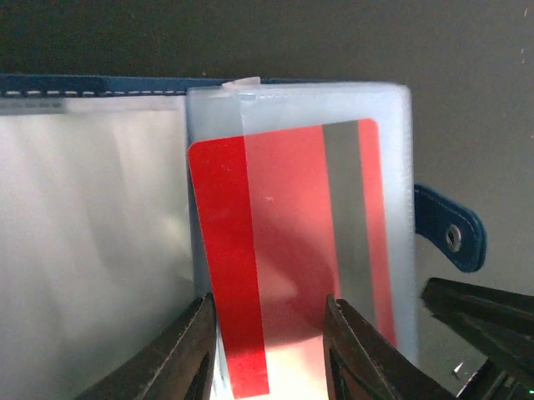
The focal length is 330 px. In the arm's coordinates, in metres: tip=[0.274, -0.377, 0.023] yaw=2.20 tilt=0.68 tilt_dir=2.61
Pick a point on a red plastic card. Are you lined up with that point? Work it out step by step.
Red plastic card: at (293, 233)
Where the gripper would land if lowered straight down: (269, 315)
Gap right in the image ≈ 0.004 m
Gap up in the image ≈ 0.026 m
Image right, in the arm's axes = (cos(yaw), sin(yaw)) = (cos(2.20), sin(2.20)) = (-0.589, 0.808)
Image up, in the arm's axes = (-sin(yaw), cos(yaw)) = (-0.808, -0.589)
Move = gap right · image right + gap up · image up = 0.004 · (-0.589, 0.808) + 0.026 · (-0.808, -0.589) = (-0.023, -0.012) m
Target = tip + move = (0.274, -0.377) + (-0.023, -0.012) = (0.251, -0.389) m
Distance to move = √((-0.023)² + (-0.012)²) = 0.026 m
Lined up (within 0.02 m)? 0.026 ≥ 0.02, so no
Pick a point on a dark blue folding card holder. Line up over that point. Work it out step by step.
Dark blue folding card holder: at (293, 100)
Where the gripper would land if lowered straight down: (269, 315)
Gap right in the image ≈ 0.004 m
Gap up in the image ≈ 0.060 m
Image right, in the arm's axes = (cos(yaw), sin(yaw)) = (cos(2.20), sin(2.20)) = (-0.589, 0.808)
Image up, in the arm's axes = (-sin(yaw), cos(yaw)) = (-0.808, -0.589)
Move = gap right · image right + gap up · image up = 0.004 · (-0.589, 0.808) + 0.060 · (-0.808, -0.589) = (-0.051, -0.032) m
Target = tip + move = (0.274, -0.377) + (-0.051, -0.032) = (0.223, -0.409) m
Distance to move = √((-0.051)² + (-0.032)²) = 0.060 m
Already lined up (within 0.02 m)? 0.060 ≥ 0.02, so no
